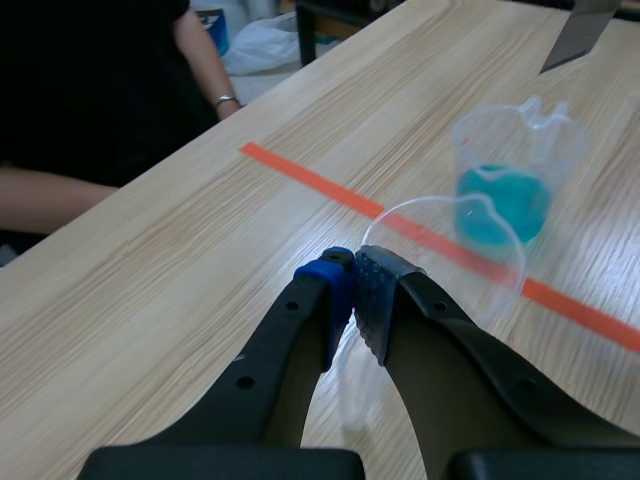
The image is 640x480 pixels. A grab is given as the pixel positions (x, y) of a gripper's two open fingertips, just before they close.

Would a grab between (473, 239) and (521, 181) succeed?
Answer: No

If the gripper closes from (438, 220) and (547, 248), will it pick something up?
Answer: No

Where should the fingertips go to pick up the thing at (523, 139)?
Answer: [[446, 179], [552, 196]]

